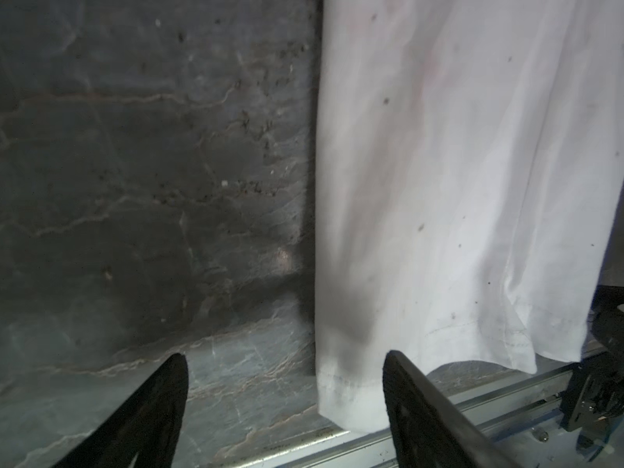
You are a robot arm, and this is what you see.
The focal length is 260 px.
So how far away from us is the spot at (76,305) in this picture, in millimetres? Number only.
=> 87
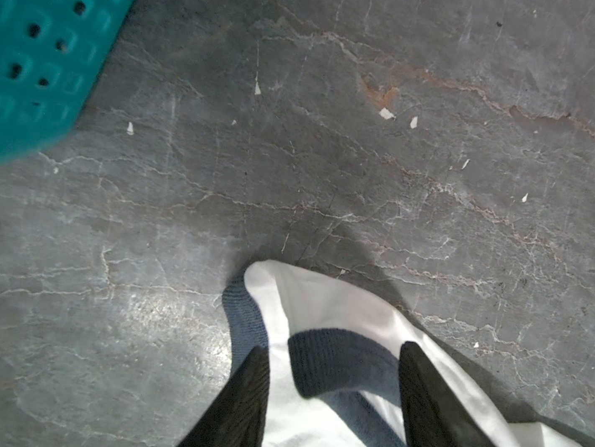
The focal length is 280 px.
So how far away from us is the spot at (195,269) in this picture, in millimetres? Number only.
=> 133
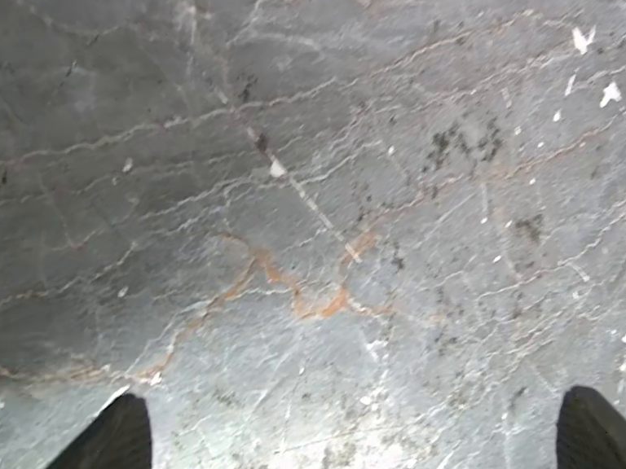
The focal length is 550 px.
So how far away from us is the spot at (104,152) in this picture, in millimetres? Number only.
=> 129
